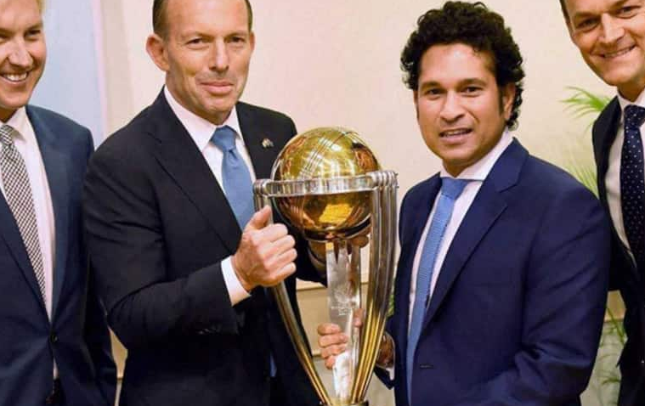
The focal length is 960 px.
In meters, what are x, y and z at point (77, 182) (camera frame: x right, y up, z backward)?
(-0.59, 0.05, -2.32)

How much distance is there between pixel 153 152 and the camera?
6.77ft

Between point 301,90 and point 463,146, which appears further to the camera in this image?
point 301,90

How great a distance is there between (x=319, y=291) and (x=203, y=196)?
58.6 inches

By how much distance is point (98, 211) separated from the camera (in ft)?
6.72

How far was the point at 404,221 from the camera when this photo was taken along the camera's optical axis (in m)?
2.30

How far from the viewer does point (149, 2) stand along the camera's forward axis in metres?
3.22

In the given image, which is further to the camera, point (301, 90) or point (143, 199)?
point (301, 90)

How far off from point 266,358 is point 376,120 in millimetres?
1697

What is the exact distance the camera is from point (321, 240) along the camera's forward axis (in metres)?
2.04

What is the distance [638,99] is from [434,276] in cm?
60

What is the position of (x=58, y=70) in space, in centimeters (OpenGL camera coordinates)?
(-84, 42, -305)

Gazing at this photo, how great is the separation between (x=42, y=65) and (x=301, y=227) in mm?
774

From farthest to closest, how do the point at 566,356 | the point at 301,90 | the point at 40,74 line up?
the point at 301,90 > the point at 40,74 > the point at 566,356

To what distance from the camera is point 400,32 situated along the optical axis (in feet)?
11.8

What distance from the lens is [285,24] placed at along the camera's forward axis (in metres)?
3.45

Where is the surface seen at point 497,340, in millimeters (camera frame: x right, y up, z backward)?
(357, -280, -1957)

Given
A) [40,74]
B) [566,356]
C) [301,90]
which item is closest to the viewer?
[566,356]

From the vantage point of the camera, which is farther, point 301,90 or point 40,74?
point 301,90

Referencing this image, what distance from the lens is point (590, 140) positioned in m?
3.99

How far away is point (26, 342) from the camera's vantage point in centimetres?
215

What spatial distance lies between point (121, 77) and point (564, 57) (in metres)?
1.82

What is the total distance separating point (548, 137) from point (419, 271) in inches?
79.7
